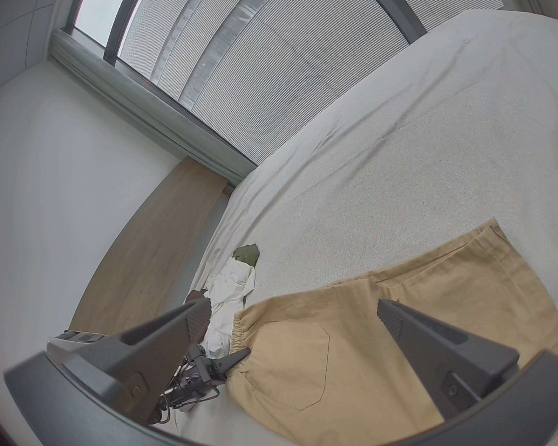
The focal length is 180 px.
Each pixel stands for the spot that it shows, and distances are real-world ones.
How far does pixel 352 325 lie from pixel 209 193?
128.9 centimetres

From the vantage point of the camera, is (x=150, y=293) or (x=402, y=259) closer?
(x=402, y=259)

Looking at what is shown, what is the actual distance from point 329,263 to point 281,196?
35.1 cm

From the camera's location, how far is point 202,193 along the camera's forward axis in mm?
1246

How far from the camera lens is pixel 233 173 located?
1355 mm

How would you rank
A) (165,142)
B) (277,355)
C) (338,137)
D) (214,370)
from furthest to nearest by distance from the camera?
1. (165,142)
2. (338,137)
3. (214,370)
4. (277,355)

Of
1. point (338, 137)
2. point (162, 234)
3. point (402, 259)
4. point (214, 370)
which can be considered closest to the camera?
point (402, 259)

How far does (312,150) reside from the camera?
24.86 inches

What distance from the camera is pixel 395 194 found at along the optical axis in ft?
0.840

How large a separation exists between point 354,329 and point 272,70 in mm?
1238

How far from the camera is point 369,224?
272 millimetres

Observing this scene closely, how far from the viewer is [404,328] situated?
6.3cm

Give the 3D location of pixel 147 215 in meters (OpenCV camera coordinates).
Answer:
(-0.781, -0.033, 0.958)

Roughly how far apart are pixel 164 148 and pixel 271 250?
134.0 centimetres

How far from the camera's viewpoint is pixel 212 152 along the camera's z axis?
1.218m

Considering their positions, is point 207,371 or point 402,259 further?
point 207,371

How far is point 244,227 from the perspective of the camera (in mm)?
747

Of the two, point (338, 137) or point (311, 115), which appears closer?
point (338, 137)

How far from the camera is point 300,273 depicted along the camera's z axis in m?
0.346

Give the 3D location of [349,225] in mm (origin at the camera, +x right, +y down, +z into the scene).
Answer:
(124, 6, 306)

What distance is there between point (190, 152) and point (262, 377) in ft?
4.557

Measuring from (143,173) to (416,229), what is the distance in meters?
1.472

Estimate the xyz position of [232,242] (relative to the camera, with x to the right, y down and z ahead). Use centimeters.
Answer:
(-19.2, 8.2, 75.3)
